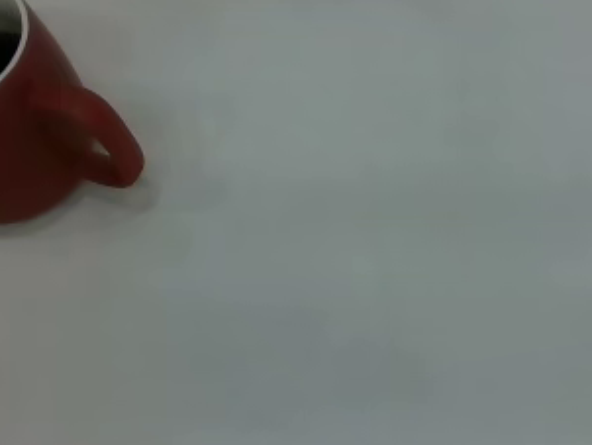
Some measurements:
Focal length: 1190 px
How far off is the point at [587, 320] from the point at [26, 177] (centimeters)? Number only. 25.9
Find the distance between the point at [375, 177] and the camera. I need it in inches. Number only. 22.2
